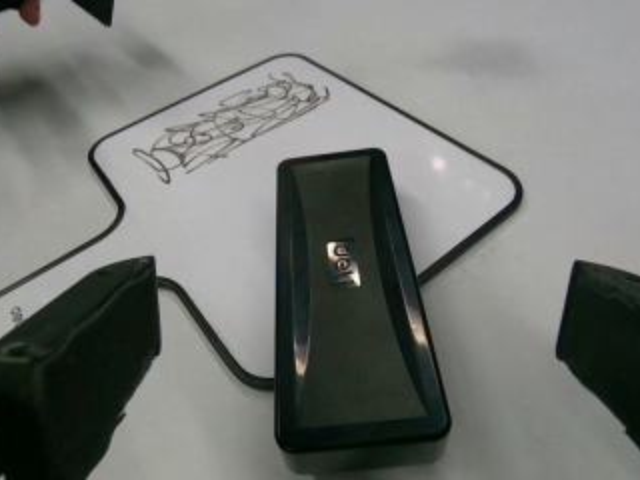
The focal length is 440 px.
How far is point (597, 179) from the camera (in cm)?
21.1
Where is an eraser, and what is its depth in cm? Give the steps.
Pixel: (351, 301)
Edges: (276, 306), (418, 293)
Apparent size = √((418 − 276)² + (306 − 293)²) = 143 px
Actual size ≈ 4.7 cm
Depth = focal length × actual size / apparent size = 440 × 4.7 / 143 = 14.5 cm
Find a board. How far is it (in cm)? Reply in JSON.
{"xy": [451, 175], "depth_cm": 21.8}
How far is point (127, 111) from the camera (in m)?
0.300
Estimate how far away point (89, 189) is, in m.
0.250
